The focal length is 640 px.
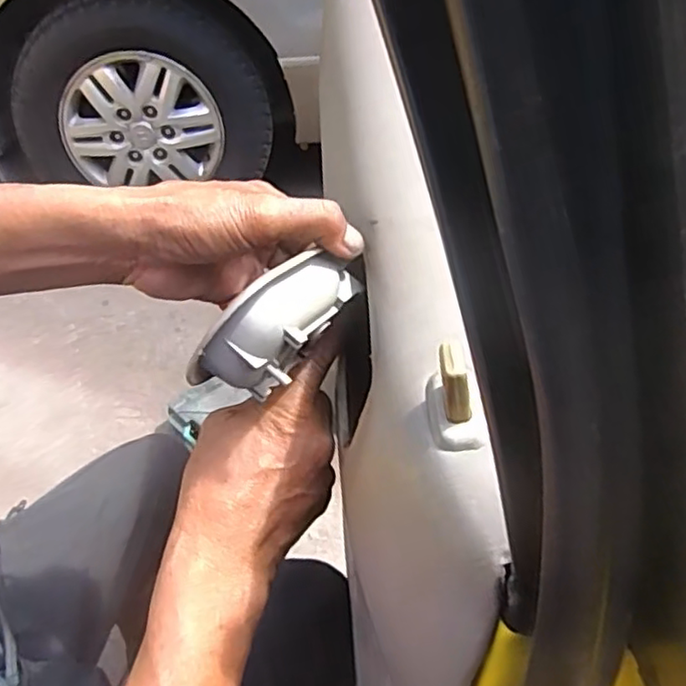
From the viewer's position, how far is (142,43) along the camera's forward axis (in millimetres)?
1409

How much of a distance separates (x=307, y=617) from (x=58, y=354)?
3.485 ft

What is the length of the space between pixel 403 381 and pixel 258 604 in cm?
15.4

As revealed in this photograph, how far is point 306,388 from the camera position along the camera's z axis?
1.192 feet

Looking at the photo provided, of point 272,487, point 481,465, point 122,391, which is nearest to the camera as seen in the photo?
point 481,465

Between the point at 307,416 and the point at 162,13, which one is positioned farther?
the point at 162,13

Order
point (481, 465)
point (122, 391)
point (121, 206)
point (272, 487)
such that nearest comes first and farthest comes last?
point (481, 465)
point (121, 206)
point (272, 487)
point (122, 391)

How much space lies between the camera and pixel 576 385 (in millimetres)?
131

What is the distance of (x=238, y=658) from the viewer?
0.33m

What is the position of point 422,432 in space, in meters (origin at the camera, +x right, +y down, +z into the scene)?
(0.030, 0.035, 0.260)

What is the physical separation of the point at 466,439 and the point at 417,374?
0.125 feet

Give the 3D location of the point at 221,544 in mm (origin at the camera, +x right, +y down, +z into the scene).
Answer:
(-66, 107, 336)

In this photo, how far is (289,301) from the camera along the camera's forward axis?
0.31 meters

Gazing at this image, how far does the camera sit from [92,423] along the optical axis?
1.30m

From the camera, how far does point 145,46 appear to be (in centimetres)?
141.4

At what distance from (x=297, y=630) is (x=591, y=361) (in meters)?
0.53

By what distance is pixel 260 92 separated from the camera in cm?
151.9

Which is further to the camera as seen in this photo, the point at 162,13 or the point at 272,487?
the point at 162,13

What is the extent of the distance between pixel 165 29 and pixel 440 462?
1.45 metres

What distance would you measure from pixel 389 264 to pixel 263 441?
0.12 meters

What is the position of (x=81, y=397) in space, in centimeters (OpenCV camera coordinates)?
(-57.1, 12.0, 133.7)

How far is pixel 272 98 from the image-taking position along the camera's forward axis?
1.53 meters

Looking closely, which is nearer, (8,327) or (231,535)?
(231,535)
